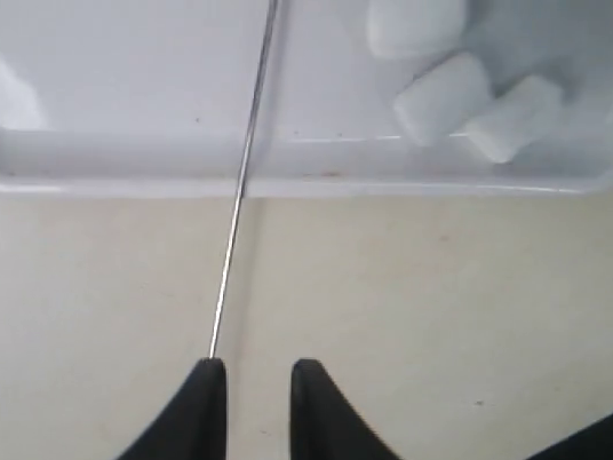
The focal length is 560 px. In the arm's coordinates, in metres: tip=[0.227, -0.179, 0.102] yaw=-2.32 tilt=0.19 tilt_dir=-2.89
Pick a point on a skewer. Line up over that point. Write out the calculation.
Skewer: at (240, 193)
Going straight down, the gripper lands at: (215, 211)
Gap right in the image ≈ 0.009 m
Gap up in the image ≈ 0.008 m
Image right, in the arm's axes = (cos(yaw), sin(yaw)) = (cos(-2.32), sin(-2.32)) = (-0.681, -0.732)
Image up, in the arm's axes = (-sin(yaw), cos(yaw)) = (0.732, -0.681)
Move = gap right · image right + gap up · image up = 0.009 · (-0.681, -0.732) + 0.008 · (0.732, -0.681) = (0.000, -0.012) m
New position = tip + move = (0.227, -0.179) + (0.000, -0.012) = (0.227, -0.191) m
Length of the move = √(0.000² + (-0.012)²) = 0.012 m
Lined up before the move (within 0.02 m)? 0.012 < 0.02, so yes
